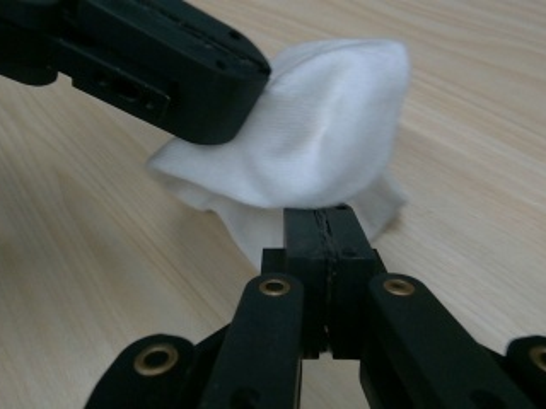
Q1. Is distance camera to the surface at (526, 86) smaller than 9.9cm? (yes/no)
A1. no

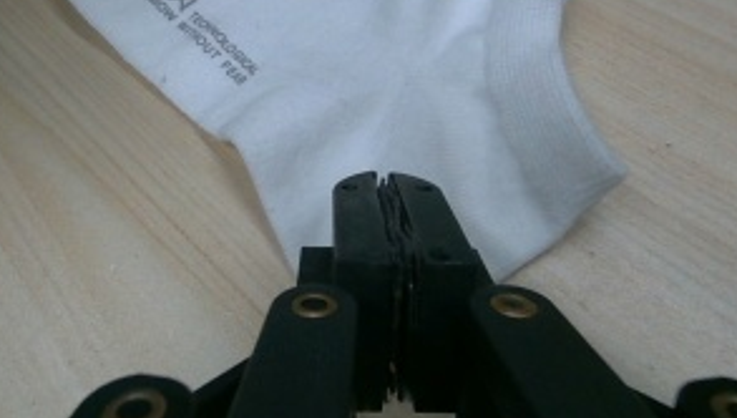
Q2. Is distance camera to the surface at (177, 225) smaller than 30cm? (yes/no)
A2. yes

